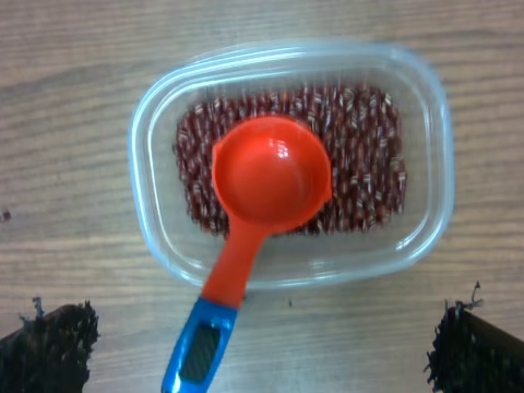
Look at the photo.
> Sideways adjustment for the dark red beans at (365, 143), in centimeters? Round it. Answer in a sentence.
The left-right offset of the dark red beans at (365, 143) with respect to the end effector is 6 centimeters to the right.
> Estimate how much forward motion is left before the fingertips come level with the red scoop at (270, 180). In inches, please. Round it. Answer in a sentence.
Projected onto the approach axis, the distance from the fingertips to the red scoop at (270, 180) comes to 4 inches.
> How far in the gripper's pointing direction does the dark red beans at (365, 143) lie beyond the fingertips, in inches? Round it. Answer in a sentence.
In the pointing direction, the distance still to close between the jaws and the dark red beans at (365, 143) is 5 inches.
